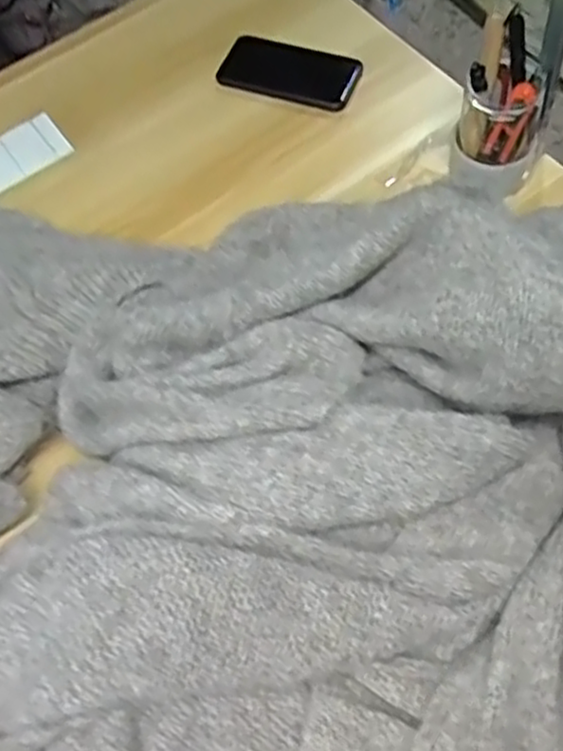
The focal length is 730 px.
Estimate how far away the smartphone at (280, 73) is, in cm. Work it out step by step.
Opposite edges: (224, 58), (354, 88)
Physical size across the line of sight ≈ 15.5 cm
Size in pixels = √((354 − 224)² + (88 − 58)²) = 133 px
Distance from the camera = focal length × physical size / size in pixels = 730 × 15.5 / 133 = 85.1 cm
